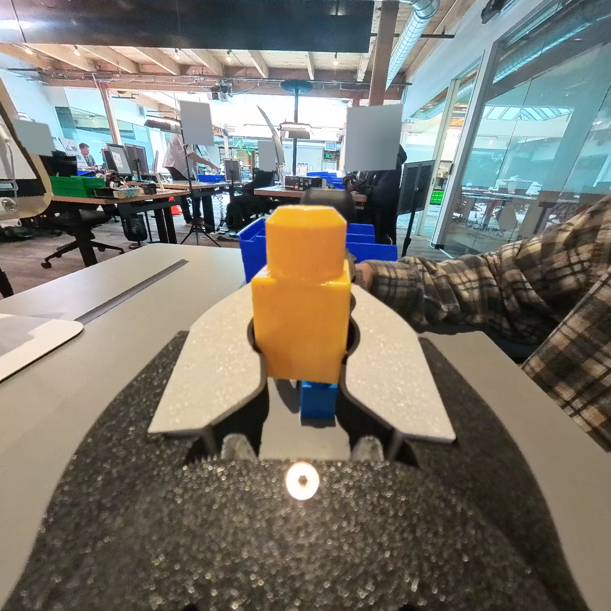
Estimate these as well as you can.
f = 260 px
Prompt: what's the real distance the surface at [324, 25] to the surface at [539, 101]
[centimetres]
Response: 263.3 centimetres.

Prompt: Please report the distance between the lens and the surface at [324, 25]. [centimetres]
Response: 318.3 centimetres.

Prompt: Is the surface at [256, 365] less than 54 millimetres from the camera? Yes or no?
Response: No.

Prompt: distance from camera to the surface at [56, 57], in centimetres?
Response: 498.8 centimetres.

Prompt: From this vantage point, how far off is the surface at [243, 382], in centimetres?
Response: 7.3 centimetres.

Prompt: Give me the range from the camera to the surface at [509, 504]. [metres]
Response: 0.051 metres.

